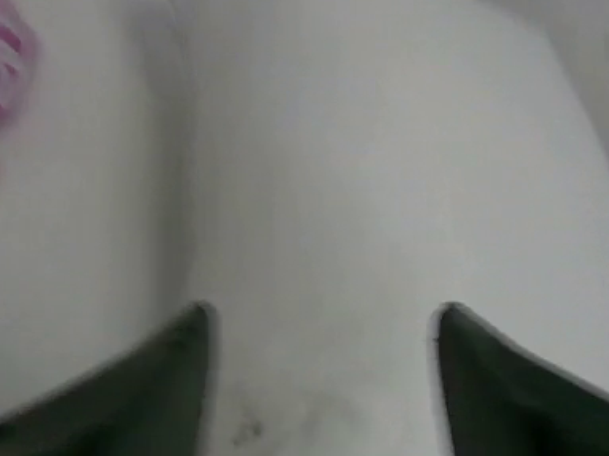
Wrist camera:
> distance from camera to the pillow @ (372,154)? A rough figure will do. Tell me briefly.
Looking through the camera, the pillow @ (372,154) is about 312 mm away.
> Please determine whether the surface at (91,139) is closer to the camera than the surface at (379,202). Return a boolean.
false
> From where this photo was taken, how far away is the surface at (164,370)? A rough figure will do. Tell me briefly.
Along the camera's viewing axis, the surface at (164,370) is 103 mm out.
> In this picture, how far from the camera is the surface at (590,418)? A rough figure will do. Tell me briefly.
From where the picture was taken, the surface at (590,418) is about 77 mm away.
> Could you estimate how far the surface at (415,186) is from the camera? A rough figure will do. Tell me briefly.
The depth of the surface at (415,186) is 310 mm.
> From this vantage point, how far off is the surface at (379,167)? A rough figure will do. Tell me briefly.
In this image, the depth of the surface at (379,167) is roughly 310 mm.
> What's the z-distance of the surface at (264,119) from the camera? A rough figure will do. Tell me briefly.
The distance between the lens and the surface at (264,119) is 335 mm.
